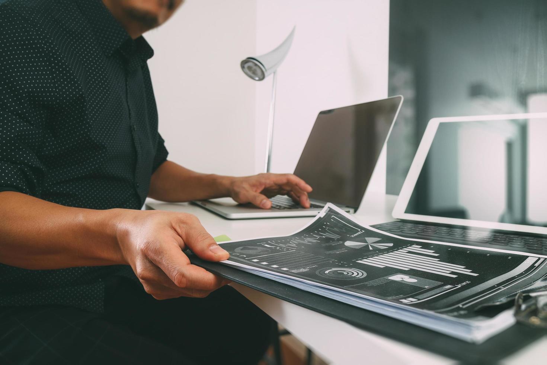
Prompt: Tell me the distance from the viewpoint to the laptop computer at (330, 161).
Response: It's 0.824 meters away.

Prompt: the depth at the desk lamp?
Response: About 0.929 meters from the camera.

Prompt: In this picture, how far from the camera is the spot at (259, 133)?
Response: Its depth is about 1.262 meters.

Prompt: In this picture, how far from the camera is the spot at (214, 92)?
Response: Around 1.167 meters.

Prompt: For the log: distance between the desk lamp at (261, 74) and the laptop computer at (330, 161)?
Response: It's about 0.244 meters.

